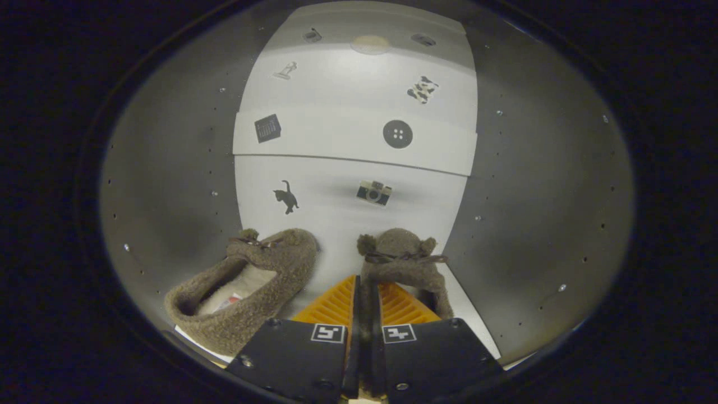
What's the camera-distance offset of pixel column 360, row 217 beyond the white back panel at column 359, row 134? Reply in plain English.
41 mm farther.
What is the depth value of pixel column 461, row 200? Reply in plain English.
That's 232 mm.
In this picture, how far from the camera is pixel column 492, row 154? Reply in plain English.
I'd say 177 mm.
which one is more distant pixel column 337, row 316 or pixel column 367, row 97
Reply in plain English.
Pixel column 367, row 97 is deeper.
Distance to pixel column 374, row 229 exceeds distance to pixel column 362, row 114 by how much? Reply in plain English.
Around 58 mm, I think.
